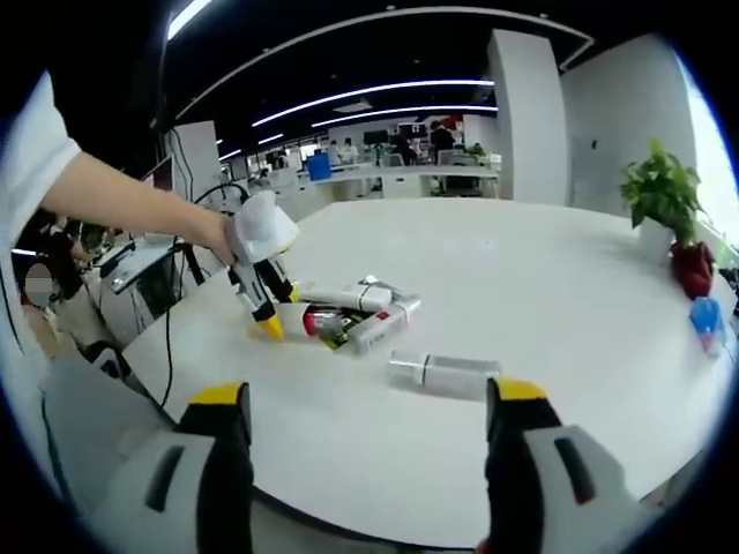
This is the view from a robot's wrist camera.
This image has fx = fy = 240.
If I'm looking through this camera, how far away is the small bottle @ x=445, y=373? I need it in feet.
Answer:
approximately 0.7 ft
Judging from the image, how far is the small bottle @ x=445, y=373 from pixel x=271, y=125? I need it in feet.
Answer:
approximately 20.6 ft
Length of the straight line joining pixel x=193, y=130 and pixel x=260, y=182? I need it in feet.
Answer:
approximately 7.2 ft
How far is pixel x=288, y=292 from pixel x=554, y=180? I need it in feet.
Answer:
approximately 9.4 ft
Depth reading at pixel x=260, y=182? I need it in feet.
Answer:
approximately 10.6 ft
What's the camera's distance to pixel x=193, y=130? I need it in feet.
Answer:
approximately 10.2 ft
